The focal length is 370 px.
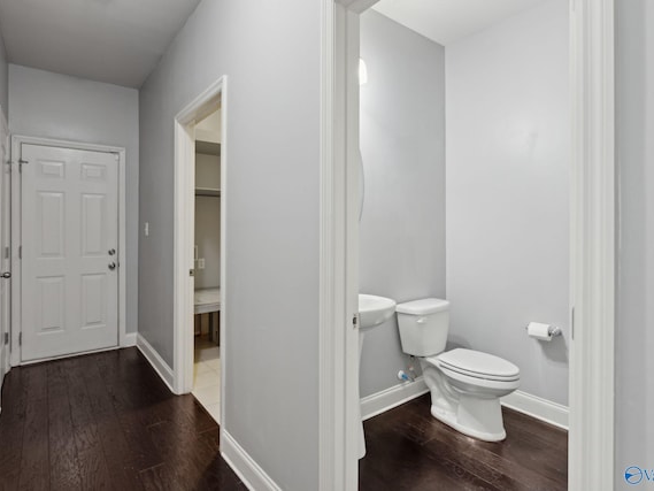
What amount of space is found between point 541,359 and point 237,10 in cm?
280

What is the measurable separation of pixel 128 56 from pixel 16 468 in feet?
10.2

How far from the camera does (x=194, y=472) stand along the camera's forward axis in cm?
189

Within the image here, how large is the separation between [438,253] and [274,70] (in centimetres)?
191

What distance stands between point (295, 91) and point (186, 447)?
6.54 ft

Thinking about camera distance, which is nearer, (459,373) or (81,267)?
(459,373)

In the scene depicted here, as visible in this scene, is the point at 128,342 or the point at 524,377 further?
the point at 128,342

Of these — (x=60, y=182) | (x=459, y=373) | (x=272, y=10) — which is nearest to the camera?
(x=272, y=10)

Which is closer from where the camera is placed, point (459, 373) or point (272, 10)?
point (272, 10)

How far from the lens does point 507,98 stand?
8.49ft

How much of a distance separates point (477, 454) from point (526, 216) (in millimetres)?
1523

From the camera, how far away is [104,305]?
3.80 m

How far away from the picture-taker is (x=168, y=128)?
3035mm

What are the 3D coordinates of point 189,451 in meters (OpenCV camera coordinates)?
(-0.77, 1.15, 2.06)

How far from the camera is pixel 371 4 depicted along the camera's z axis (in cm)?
134

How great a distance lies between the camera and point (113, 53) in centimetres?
316

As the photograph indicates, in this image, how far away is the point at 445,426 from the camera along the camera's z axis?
2.31 metres

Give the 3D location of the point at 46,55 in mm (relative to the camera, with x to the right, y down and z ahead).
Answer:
(-2452, -1657, 3213)

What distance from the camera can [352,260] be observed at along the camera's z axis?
1.38 meters

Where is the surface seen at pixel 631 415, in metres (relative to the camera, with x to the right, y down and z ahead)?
(0.57, 0.32, 0.68)

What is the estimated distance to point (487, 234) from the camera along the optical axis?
2.73 meters

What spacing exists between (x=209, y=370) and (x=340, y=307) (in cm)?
242

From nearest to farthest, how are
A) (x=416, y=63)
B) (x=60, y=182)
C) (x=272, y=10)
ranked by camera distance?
(x=272, y=10) → (x=416, y=63) → (x=60, y=182)
